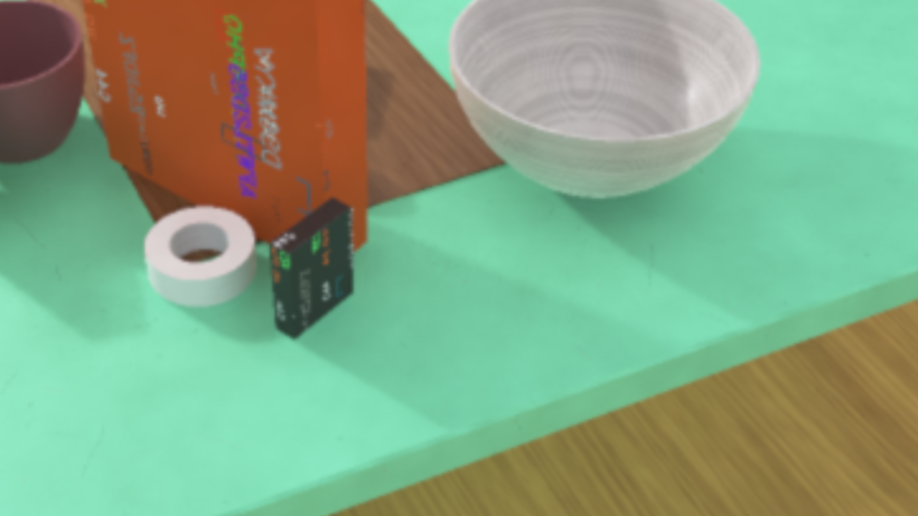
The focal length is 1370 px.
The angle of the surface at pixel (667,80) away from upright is 39°.
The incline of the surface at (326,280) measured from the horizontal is 90°.
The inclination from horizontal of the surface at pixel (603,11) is 69°.
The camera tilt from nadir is 48°.
